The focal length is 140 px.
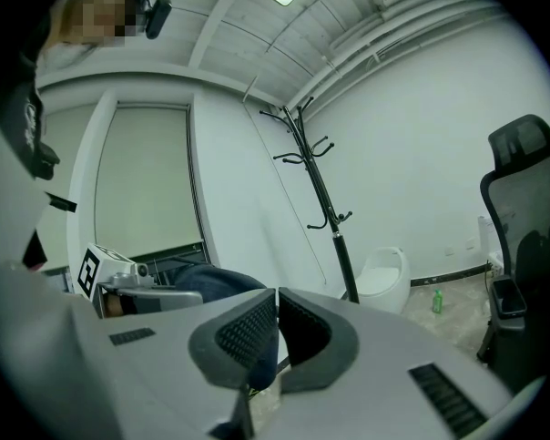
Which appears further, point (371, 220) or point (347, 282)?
point (371, 220)

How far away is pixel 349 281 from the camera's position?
0.579 m

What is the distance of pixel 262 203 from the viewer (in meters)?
1.160

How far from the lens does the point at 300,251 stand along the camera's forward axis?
4.179 ft

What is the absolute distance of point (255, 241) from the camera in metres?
1.020

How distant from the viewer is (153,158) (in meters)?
0.846

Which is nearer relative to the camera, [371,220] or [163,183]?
[163,183]

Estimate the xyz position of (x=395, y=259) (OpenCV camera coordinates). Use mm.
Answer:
(1135, 362, 1025)

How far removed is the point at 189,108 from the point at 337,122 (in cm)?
177.6

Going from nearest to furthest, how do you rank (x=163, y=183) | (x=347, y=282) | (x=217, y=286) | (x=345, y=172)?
1. (x=217, y=286)
2. (x=347, y=282)
3. (x=163, y=183)
4. (x=345, y=172)

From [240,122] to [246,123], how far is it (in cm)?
6.8

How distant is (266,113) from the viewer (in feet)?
2.115

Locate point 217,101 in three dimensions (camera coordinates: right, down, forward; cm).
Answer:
(-62.1, -128.4, 116.3)

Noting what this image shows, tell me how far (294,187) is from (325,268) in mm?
959

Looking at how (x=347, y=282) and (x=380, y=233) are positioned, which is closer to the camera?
(x=347, y=282)

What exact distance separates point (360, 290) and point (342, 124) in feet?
6.269

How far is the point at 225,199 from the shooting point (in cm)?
96.3

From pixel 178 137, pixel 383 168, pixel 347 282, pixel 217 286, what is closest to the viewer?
pixel 217 286

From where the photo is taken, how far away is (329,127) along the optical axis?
163.1cm

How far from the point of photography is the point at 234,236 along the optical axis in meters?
0.931

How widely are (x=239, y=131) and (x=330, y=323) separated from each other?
5.059 ft

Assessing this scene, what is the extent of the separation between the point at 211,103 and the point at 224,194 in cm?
107.4

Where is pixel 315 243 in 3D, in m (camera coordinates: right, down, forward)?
(0.435, 0.254, 1.433)
